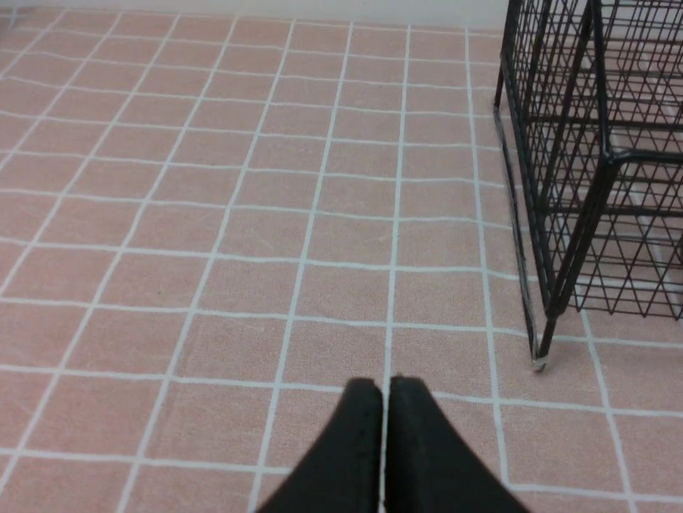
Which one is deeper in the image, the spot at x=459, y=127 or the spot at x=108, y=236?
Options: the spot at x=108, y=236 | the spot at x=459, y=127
the spot at x=459, y=127
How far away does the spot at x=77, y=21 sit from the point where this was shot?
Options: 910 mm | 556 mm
556 mm
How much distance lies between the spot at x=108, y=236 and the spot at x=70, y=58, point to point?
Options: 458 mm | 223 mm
223 mm
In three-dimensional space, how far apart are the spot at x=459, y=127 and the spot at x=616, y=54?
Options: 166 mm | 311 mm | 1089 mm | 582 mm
166 mm
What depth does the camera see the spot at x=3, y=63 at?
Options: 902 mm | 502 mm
502 mm
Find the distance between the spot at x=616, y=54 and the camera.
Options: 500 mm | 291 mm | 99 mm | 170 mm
500 mm
